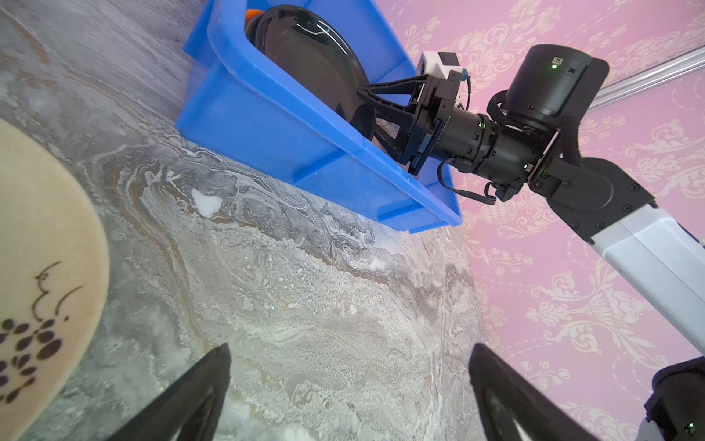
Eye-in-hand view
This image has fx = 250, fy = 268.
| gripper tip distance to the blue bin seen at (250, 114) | 14.1 centimetres |
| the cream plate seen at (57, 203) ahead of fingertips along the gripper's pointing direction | 4.3 centimetres |
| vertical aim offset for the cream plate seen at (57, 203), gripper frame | 4.2 centimetres up |
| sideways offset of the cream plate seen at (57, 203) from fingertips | 13.6 centimetres to the left |
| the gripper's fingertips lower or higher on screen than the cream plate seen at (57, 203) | lower |
